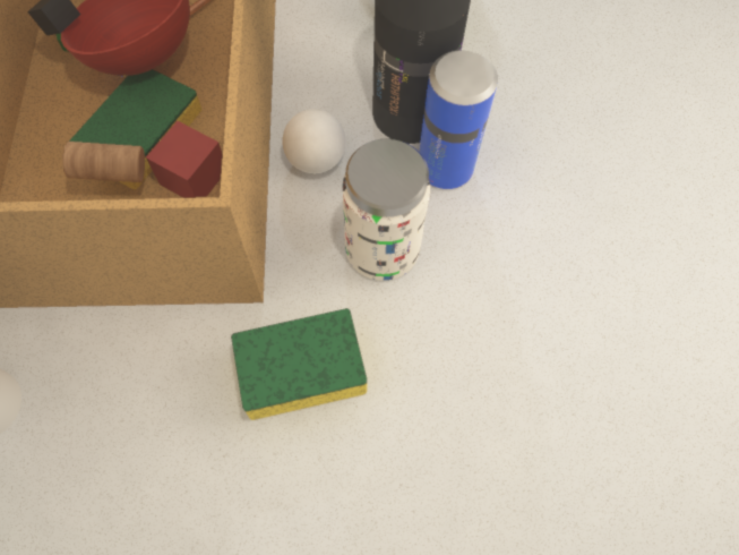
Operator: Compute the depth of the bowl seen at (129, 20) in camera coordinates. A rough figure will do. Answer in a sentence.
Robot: The bowl seen at (129, 20) has a depth from the camera of 68 cm.
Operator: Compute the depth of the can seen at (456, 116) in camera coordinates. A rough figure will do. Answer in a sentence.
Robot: From the lens, the can seen at (456, 116) is about 54 cm away.
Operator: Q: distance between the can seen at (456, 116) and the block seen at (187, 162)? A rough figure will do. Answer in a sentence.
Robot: From the can seen at (456, 116) to the block seen at (187, 162) it is 24 cm.
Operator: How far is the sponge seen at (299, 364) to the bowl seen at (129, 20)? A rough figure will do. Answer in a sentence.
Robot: The actual distance between the sponge seen at (299, 364) and the bowl seen at (129, 20) is close to 40 cm.
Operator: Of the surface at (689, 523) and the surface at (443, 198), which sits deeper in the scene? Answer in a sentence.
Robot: Of the surface at (689, 523) and the surface at (443, 198), the more distant from the viewpoint is the surface at (443, 198).
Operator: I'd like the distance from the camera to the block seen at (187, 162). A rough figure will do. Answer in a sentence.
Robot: The range from the camera to the block seen at (187, 162) is 60 cm.
